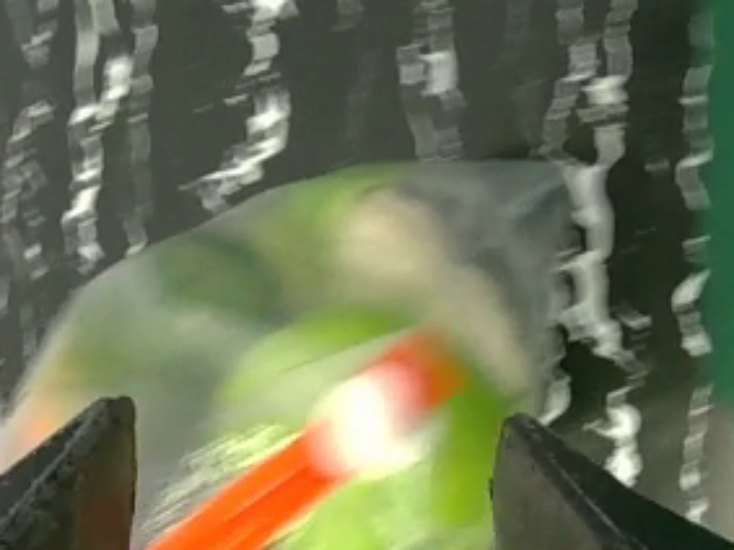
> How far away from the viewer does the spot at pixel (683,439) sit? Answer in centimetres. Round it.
33 centimetres
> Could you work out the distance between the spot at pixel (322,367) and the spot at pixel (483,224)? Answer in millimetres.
84 millimetres
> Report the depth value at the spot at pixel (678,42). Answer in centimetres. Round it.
31 centimetres
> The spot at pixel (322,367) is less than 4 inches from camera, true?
no
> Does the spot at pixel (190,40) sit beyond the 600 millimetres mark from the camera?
no
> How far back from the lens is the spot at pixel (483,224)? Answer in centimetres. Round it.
31 centimetres
